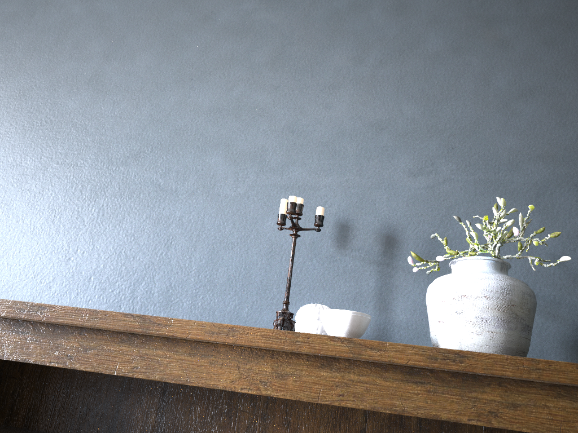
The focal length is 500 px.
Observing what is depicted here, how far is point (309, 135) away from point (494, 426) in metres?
1.07

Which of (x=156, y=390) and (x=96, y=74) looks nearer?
(x=156, y=390)

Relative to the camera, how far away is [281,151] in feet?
5.58

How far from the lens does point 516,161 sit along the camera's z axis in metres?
1.56

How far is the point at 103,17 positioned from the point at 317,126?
1.04 metres

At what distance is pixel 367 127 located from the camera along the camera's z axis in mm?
1678

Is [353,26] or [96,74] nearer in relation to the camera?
[353,26]

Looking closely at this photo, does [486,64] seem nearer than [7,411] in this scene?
No

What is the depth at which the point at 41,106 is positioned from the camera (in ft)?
6.36

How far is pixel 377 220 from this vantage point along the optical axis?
1.57 meters

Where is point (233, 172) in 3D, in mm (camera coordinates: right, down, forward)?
(-189, -176, 1705)

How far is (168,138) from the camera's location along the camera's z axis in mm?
1793

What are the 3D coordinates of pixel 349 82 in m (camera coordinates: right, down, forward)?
(0.21, -0.50, 1.75)

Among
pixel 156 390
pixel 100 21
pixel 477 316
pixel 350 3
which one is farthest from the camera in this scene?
pixel 100 21

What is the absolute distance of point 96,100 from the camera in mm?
1905

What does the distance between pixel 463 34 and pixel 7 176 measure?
172 cm

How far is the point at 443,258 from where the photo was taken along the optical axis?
120 cm

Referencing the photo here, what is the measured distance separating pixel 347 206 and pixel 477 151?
0.44m

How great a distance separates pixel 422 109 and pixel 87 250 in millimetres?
1225

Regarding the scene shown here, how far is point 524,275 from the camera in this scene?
1440 millimetres

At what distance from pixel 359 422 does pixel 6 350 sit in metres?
0.90

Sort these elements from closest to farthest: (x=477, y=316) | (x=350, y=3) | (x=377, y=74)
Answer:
(x=477, y=316), (x=377, y=74), (x=350, y=3)

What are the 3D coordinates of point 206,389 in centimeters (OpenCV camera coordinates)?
(-24, 48, 144)
